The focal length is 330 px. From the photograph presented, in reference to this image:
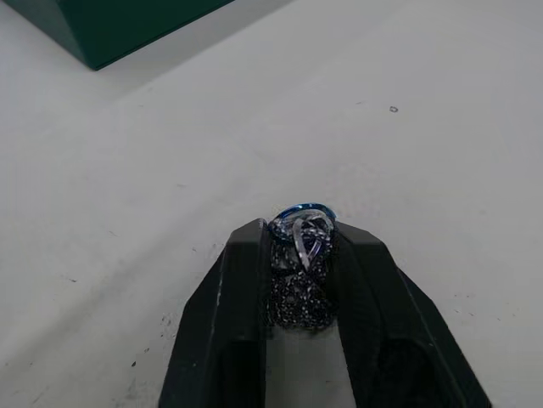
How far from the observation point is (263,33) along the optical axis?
0.163 meters

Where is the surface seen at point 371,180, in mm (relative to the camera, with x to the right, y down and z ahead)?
(34, -8, 114)

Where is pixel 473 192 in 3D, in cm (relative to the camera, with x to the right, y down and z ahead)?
(6.9, -0.4, 11.3)

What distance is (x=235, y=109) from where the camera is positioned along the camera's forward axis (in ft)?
0.431

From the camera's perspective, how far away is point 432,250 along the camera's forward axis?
100 mm

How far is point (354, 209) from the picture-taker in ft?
0.353

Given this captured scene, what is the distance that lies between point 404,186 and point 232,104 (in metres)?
0.072

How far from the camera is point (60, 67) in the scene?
147 millimetres

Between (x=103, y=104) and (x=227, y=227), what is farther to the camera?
(x=103, y=104)

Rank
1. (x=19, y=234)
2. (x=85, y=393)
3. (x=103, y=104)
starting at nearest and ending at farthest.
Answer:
(x=85, y=393) < (x=19, y=234) < (x=103, y=104)

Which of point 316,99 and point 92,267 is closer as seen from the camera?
point 92,267

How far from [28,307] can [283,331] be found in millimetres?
70

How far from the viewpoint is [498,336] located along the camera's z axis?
0.087 meters

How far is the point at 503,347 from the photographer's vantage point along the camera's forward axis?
0.085 meters

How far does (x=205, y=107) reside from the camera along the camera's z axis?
132mm

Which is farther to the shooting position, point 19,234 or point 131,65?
point 131,65

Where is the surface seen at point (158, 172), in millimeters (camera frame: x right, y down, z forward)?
(-39, -10, 115)

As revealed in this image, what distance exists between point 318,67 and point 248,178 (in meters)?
0.068

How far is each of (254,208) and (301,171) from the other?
0.022 meters

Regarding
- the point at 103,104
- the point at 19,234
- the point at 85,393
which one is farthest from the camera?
the point at 103,104

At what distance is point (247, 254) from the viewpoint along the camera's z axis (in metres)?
0.077

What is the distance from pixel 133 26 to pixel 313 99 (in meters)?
0.091

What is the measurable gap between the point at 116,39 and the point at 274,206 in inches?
4.41
